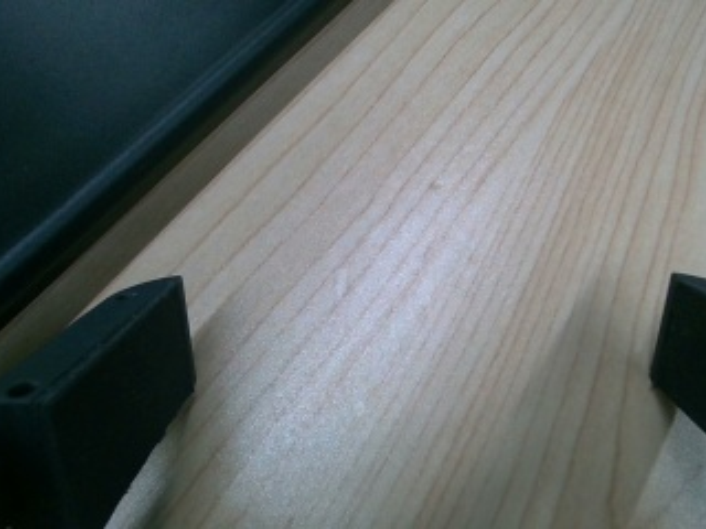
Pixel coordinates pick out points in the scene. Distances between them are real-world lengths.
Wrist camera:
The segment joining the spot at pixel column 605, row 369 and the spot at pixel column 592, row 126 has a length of 7 centimetres.
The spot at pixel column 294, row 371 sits 10 centimetres from the camera.
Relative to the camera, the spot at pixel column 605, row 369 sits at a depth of 10 centimetres.
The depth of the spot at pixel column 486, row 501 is 9 centimetres.
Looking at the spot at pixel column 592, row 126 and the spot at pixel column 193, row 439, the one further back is the spot at pixel column 592, row 126.
